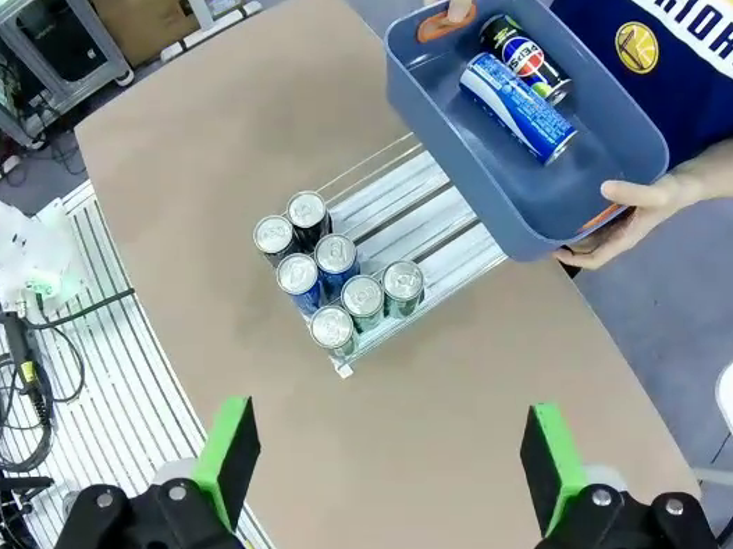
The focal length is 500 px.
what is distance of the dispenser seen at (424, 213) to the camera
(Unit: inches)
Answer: 30.3 inches
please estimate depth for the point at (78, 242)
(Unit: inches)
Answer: 37.2 inches
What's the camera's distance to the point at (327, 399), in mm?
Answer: 710 millimeters
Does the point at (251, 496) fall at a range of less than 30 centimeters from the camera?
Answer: no
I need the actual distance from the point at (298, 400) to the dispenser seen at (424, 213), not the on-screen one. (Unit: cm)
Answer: 34.2 centimeters
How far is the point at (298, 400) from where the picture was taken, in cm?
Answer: 71.2 centimeters
